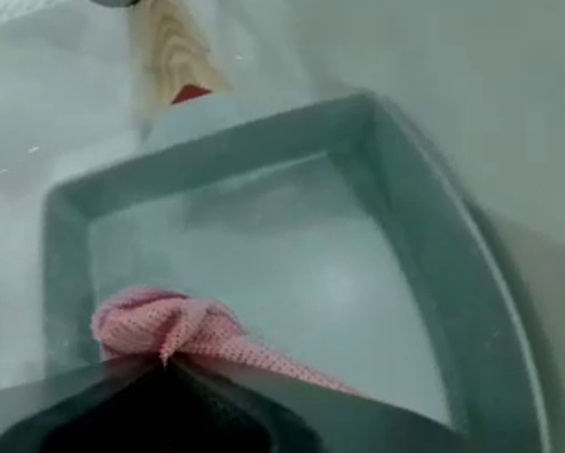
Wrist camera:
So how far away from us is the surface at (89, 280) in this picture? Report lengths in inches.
4.3 inches
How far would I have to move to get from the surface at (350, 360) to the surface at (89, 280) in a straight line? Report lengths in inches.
4.9 inches
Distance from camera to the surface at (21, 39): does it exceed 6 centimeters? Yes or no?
yes
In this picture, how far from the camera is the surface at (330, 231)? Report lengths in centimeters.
13.5 centimeters
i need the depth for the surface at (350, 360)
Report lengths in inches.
4.5 inches
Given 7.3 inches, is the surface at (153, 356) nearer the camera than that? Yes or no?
yes
